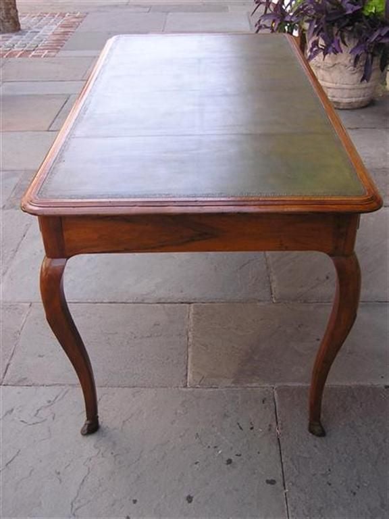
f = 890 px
* **relative depth the point at column 253, row 417 wrt the table apron near column 198, row 234:** 0.42 m
* **the wooden table near column 200, row 172 camera range:** 2.22 m
* **line length the stone paving slab near column 281, row 345 to the gray stone tile near column 109, row 347:** 0.55 m
* **the cherry wood table leg near column 334, row 332 depth (from camera):** 2.34 m
* **measured distance the wooden table near column 200, row 172 to the stone planter near column 346, row 80:** 2.50 m
* **distance from camera to the gray stone tile near column 109, row 347:** 2.85 m
* **lens-to-stone paving slab near column 281, row 345 distance:** 2.85 m
* **the stone planter range from camera:** 4.51 m
